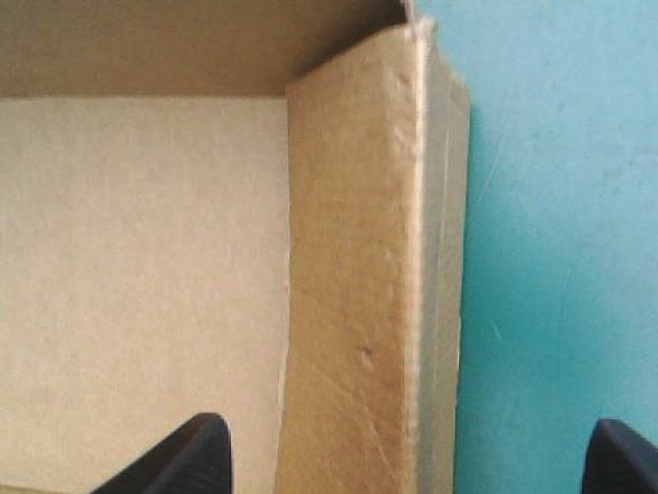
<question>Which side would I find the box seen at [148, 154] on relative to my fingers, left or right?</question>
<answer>left</answer>
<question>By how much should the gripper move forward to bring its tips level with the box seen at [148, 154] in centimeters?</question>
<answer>17.4</answer>
